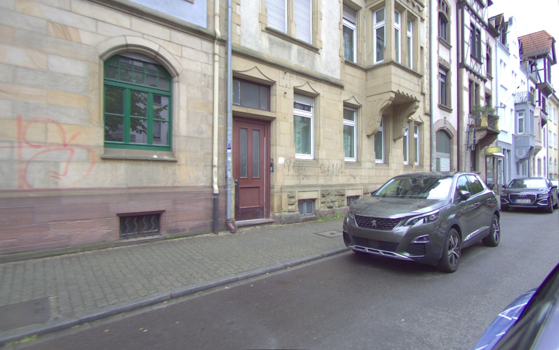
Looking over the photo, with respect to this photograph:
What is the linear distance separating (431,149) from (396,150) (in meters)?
3.50

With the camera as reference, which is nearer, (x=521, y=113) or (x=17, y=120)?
(x=17, y=120)

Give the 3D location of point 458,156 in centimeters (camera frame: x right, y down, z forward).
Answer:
(1086, -85, 1714)

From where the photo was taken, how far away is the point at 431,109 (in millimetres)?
14764

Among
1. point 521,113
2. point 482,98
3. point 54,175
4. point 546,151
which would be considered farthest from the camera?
point 546,151

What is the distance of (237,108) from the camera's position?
24.3ft

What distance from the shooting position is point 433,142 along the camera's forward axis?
14687 mm

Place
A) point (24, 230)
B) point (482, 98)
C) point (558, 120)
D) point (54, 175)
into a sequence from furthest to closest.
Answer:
point (558, 120), point (482, 98), point (54, 175), point (24, 230)

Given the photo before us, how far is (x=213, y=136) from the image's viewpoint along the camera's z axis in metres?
6.96

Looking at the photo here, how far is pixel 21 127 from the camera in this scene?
4.75 metres

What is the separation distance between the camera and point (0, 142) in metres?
4.60

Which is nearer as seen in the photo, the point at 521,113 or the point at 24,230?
the point at 24,230

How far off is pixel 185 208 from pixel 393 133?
9.50 m

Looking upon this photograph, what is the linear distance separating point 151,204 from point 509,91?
30.3m

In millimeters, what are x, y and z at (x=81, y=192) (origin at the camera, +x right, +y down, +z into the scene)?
(-3537, 357, 5270)

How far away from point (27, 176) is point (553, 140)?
54.3 metres

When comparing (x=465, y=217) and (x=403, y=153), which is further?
(x=403, y=153)

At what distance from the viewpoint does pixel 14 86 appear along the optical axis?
471 cm

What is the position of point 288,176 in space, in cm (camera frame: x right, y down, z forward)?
(36, 13, 852)

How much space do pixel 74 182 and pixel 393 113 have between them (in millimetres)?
11554

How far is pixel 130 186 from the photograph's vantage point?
19.0ft

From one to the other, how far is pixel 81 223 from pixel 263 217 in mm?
4339

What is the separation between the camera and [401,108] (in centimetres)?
1215
